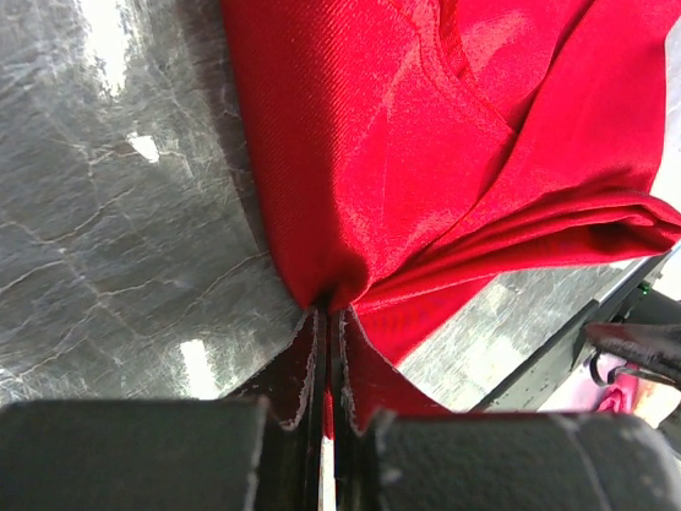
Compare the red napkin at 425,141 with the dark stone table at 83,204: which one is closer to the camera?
dark stone table
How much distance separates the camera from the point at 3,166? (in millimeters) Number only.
75
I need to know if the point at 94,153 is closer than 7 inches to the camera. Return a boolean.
True
